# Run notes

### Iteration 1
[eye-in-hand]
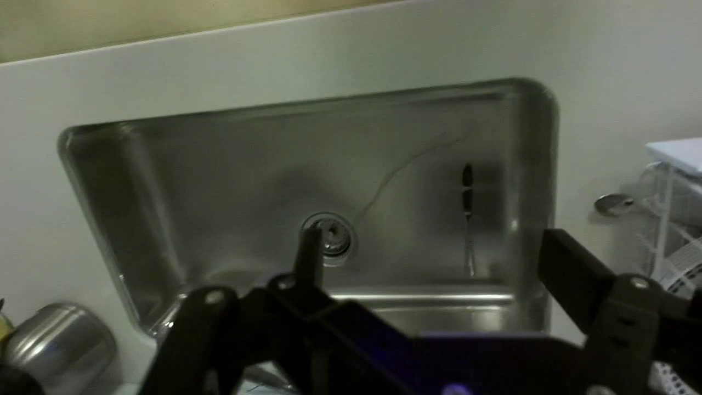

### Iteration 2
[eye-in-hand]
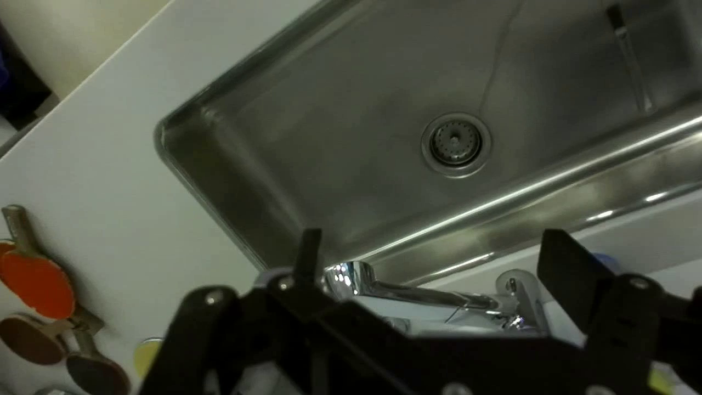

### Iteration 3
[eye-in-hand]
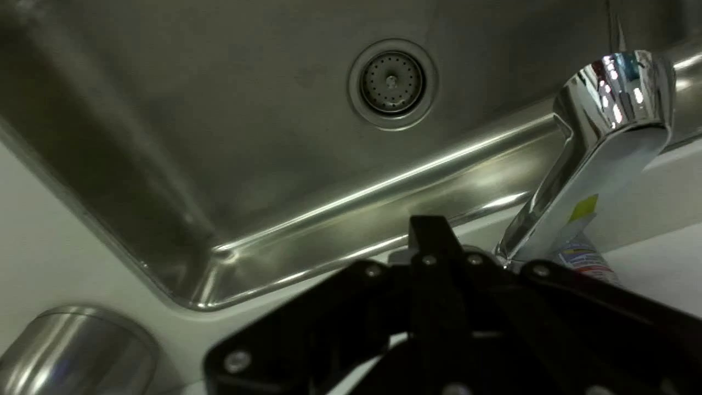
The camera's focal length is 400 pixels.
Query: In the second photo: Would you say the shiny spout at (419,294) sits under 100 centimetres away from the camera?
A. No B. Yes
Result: B.
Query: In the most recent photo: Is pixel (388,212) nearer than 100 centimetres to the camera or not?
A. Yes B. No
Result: A.
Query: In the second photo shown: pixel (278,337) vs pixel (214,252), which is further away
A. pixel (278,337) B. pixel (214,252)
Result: B.
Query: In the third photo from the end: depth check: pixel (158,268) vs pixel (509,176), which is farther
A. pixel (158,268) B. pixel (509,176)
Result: A.
